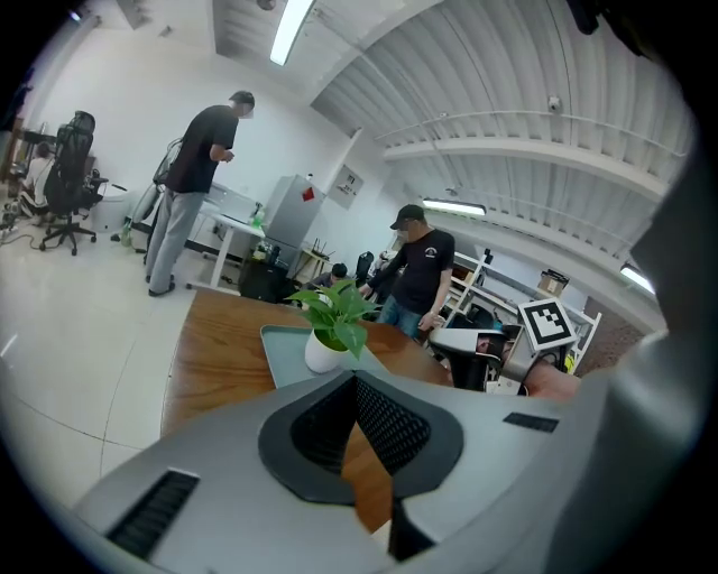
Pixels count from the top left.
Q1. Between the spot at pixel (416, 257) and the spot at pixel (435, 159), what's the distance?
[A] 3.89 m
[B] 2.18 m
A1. B

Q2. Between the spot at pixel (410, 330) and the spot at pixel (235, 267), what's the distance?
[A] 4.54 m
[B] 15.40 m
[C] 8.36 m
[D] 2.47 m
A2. D

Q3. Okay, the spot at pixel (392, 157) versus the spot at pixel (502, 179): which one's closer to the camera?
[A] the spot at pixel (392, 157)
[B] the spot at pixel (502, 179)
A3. B

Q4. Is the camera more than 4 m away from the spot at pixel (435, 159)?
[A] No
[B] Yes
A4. A

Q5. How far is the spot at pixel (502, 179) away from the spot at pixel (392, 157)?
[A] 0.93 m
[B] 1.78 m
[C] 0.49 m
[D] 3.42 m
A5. B

